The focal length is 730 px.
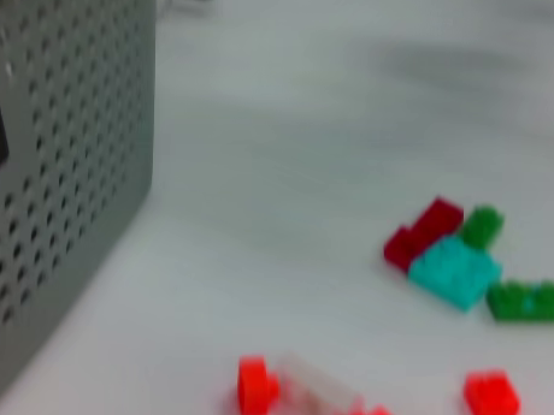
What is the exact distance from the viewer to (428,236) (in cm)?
36.0

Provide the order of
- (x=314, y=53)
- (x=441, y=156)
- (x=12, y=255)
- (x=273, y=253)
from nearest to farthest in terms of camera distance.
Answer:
(x=12, y=255)
(x=273, y=253)
(x=441, y=156)
(x=314, y=53)

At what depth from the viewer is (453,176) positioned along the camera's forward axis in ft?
1.40

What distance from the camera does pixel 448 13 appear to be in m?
0.64

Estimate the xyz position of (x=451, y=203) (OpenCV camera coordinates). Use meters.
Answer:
(0.087, -0.002, 0.374)

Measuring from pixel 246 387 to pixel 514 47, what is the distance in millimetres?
418

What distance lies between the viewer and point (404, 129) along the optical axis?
1.528ft

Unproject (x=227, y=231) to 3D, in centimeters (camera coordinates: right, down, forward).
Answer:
(-2.5, 1.2, 36.6)

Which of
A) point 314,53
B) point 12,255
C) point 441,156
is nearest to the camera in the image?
point 12,255

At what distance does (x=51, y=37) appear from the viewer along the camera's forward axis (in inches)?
9.40

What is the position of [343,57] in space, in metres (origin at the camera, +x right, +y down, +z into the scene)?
(0.050, -0.112, 0.548)

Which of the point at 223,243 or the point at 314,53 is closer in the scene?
the point at 223,243

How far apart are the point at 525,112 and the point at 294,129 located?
6.29 inches

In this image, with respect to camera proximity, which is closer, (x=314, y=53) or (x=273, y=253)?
(x=273, y=253)

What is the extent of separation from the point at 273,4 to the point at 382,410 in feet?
1.44

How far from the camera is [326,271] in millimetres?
348

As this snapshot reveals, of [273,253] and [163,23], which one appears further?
[163,23]

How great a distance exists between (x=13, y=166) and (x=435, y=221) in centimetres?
21.1

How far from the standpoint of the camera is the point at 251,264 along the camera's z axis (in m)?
0.35

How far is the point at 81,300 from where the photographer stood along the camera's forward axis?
0.32 meters

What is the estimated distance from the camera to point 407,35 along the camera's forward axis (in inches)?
23.19

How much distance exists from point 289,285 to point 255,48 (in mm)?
262

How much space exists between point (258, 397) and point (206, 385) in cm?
2.7
